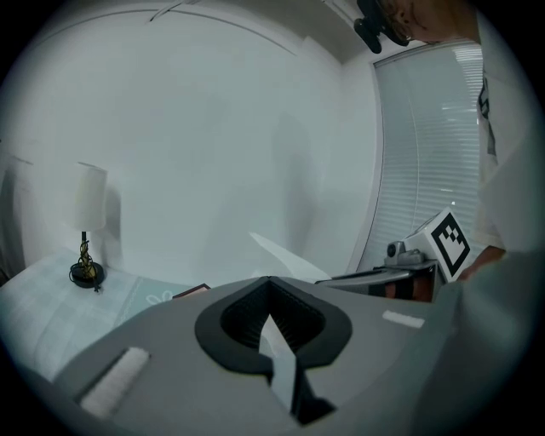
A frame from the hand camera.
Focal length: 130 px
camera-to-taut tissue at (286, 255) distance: 0.164 metres
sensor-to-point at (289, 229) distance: 0.648 metres
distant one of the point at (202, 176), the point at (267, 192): the point at (267, 192)
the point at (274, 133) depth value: 0.518 metres
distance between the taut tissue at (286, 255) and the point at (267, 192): 0.426 metres
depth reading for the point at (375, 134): 0.464 metres
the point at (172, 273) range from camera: 0.416 metres
